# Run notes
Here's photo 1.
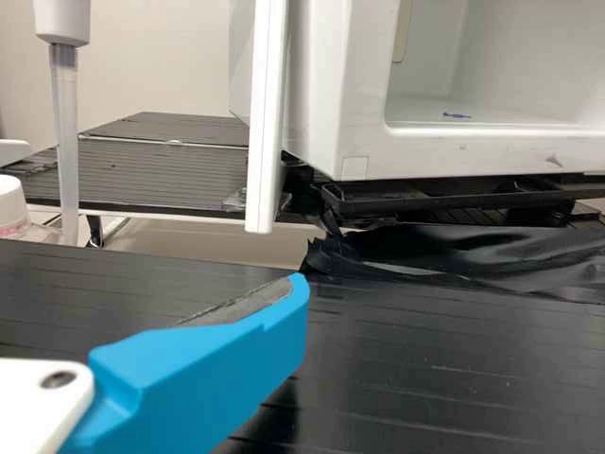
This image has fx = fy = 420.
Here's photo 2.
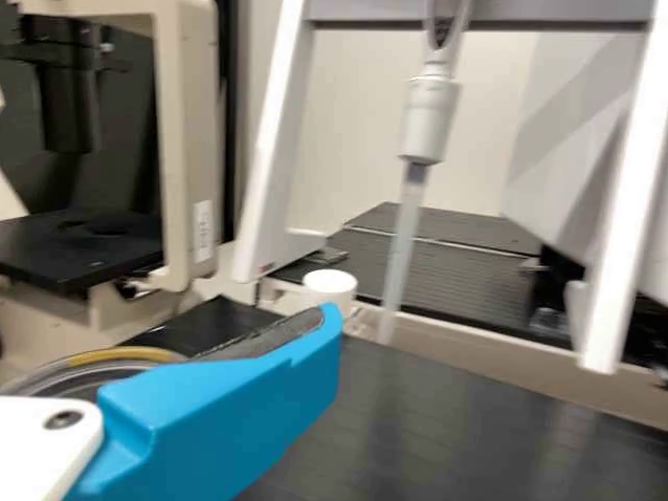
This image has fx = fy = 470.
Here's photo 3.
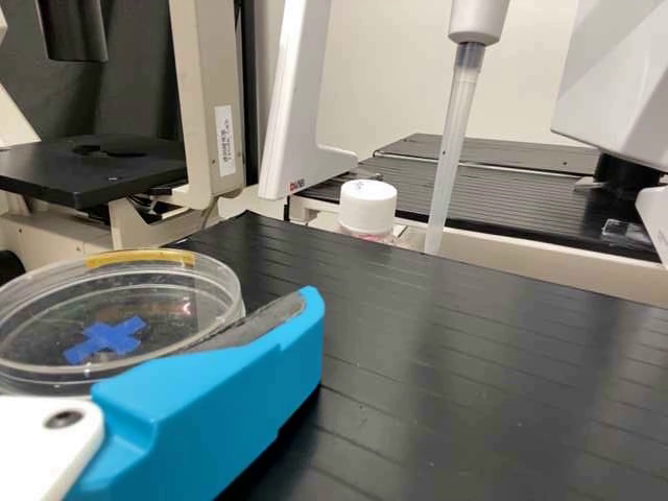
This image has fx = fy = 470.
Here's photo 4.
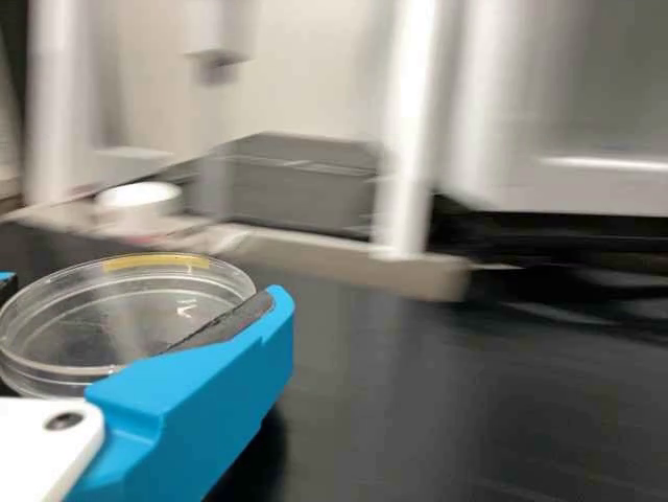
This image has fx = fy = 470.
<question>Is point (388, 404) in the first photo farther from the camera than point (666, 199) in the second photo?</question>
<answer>no</answer>
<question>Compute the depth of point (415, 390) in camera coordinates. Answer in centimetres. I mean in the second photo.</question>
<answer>around 27.7cm</answer>
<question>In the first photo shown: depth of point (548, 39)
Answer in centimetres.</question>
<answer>around 46.0cm</answer>
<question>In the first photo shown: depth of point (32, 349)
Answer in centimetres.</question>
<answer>around 18.5cm</answer>
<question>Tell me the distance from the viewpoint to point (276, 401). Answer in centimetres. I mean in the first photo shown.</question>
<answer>around 16.8cm</answer>
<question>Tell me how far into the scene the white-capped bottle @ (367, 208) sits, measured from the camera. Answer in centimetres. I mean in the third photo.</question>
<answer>around 32.6cm</answer>
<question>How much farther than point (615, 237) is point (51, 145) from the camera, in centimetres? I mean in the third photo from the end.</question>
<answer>around 12.2cm</answer>
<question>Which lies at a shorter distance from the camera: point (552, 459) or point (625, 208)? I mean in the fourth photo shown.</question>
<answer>point (552, 459)</answer>
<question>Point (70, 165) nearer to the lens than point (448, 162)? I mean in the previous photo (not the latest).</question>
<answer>no</answer>
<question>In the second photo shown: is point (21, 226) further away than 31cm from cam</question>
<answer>yes</answer>
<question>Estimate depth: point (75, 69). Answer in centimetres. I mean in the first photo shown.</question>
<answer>around 30.5cm</answer>
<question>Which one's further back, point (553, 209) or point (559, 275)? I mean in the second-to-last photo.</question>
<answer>point (553, 209)</answer>
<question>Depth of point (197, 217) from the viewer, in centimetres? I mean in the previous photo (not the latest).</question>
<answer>around 49.2cm</answer>
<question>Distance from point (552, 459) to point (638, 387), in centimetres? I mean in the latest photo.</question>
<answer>around 7.6cm</answer>
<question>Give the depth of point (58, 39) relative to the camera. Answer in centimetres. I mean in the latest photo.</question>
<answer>around 39.6cm</answer>
